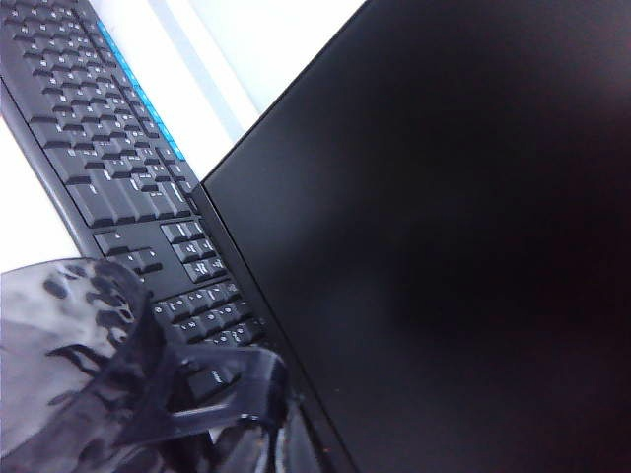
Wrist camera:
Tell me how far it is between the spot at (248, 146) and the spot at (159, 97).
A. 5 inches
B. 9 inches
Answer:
B
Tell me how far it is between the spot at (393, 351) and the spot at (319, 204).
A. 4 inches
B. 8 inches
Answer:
A
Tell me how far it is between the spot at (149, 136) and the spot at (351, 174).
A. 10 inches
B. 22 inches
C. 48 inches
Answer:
A
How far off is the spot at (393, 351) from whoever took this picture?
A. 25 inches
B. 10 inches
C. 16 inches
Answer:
B
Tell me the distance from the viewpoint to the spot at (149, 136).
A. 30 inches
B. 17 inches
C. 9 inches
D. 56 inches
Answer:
B
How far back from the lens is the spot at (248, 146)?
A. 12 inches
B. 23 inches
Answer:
A
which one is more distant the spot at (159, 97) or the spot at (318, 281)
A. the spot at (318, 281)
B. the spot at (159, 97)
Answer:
B
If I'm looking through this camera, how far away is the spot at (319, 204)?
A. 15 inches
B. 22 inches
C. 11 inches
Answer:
C
